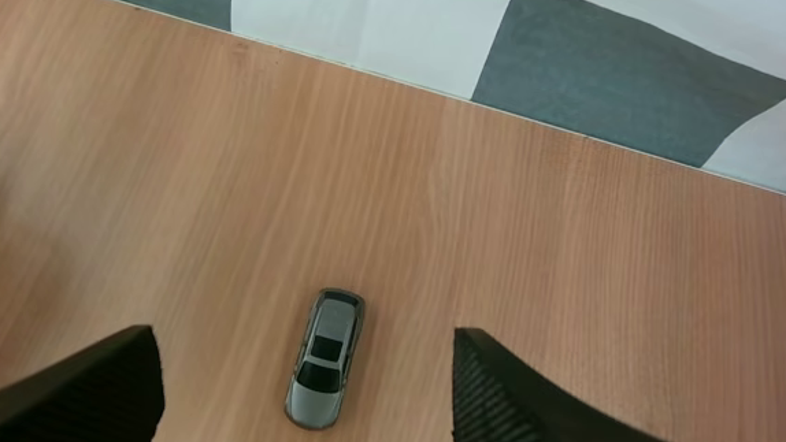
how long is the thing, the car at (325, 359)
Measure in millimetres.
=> 66 mm
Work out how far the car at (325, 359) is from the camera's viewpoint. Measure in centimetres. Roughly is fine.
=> 25 cm
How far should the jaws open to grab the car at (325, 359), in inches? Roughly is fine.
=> 1 in
